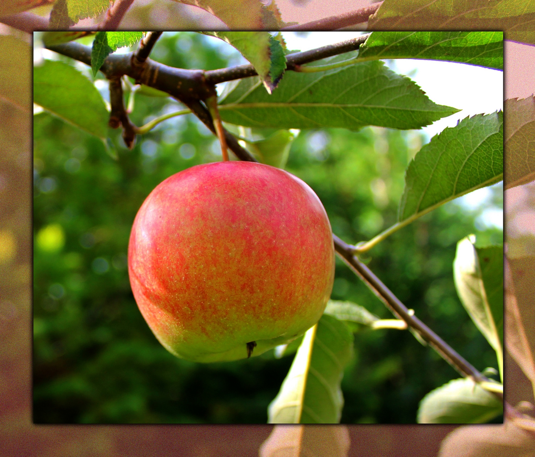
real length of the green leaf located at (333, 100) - 9.1 centimeters.
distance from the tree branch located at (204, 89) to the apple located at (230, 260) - 7.1 centimeters.
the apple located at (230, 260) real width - 6.7 centimeters.
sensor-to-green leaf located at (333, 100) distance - 27.4 centimeters.
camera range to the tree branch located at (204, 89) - 25.7 centimeters.
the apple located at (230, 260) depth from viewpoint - 22.1 centimeters.
